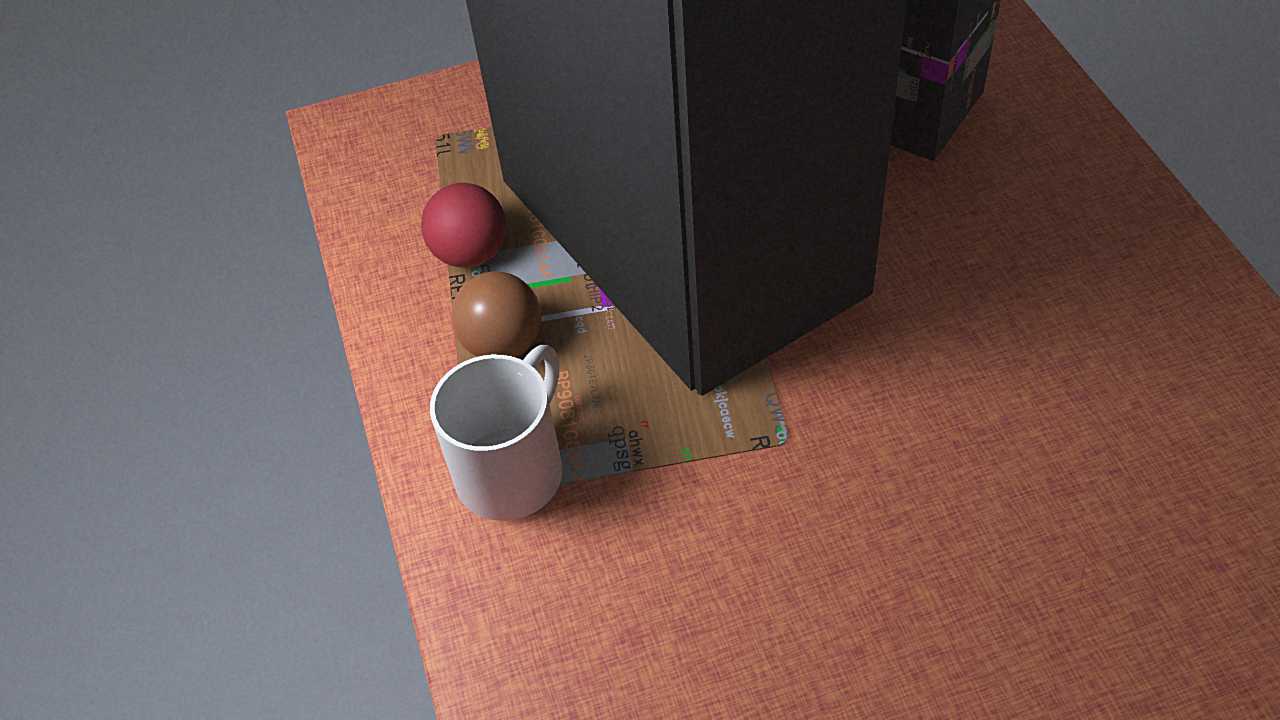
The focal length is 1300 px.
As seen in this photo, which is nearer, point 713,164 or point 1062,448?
point 713,164

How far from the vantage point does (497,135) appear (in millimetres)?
1048

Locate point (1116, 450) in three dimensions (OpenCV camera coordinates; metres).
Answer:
(0.330, 0.063, 0.898)

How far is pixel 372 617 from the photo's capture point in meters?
1.61

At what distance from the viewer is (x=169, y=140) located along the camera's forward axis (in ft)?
7.14

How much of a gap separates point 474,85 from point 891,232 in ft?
1.33

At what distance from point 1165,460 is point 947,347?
0.557ft

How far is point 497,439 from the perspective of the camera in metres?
0.93

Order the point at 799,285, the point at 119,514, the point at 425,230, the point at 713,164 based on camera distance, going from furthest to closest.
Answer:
the point at 119,514
the point at 425,230
the point at 799,285
the point at 713,164

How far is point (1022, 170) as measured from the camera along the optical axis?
106.7cm

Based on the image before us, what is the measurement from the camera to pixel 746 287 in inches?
34.89

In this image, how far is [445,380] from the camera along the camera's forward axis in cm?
86.2

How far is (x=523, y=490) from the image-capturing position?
2.860ft

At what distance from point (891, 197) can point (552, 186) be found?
280mm

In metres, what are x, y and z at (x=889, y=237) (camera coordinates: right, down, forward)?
(0.199, -0.098, 1.032)

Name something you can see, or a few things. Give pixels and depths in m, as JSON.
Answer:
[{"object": "ball", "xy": [496, 315], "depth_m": 0.931}]

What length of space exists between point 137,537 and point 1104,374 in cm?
127.8
